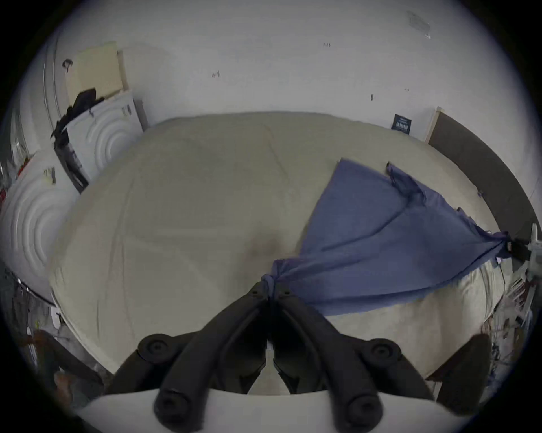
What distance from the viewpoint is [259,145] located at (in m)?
0.448

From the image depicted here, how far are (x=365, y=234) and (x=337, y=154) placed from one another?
0.285m

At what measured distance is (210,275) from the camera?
0.206 metres

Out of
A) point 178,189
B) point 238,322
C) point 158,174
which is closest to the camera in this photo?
point 238,322

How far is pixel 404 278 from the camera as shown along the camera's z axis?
7.43 inches

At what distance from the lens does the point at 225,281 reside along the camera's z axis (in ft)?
0.662

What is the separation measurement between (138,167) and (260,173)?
444 mm

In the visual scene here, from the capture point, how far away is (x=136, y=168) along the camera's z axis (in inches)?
15.83

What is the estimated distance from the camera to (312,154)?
1.368 feet

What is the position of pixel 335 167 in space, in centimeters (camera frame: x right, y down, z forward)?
(16.3, -12.9, 37.9)

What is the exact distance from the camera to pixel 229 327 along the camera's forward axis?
60mm

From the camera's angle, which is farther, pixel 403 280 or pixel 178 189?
pixel 178 189

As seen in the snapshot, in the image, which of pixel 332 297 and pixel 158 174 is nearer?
pixel 332 297

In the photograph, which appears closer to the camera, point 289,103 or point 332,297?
point 332,297

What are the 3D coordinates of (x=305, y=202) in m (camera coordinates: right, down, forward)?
(0.064, -0.027, 0.293)

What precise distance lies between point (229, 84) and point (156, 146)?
59.3 centimetres

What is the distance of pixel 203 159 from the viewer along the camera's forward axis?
400mm

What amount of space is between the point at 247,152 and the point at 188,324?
413mm

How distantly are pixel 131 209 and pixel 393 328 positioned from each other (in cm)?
55.4

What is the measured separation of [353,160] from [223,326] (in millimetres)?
487

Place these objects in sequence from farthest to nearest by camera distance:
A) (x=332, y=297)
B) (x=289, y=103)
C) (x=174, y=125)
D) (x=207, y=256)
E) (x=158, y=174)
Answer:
(x=289, y=103)
(x=174, y=125)
(x=158, y=174)
(x=207, y=256)
(x=332, y=297)

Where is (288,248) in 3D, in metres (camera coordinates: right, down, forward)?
(0.024, 0.046, 0.234)

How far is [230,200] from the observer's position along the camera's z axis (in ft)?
0.974
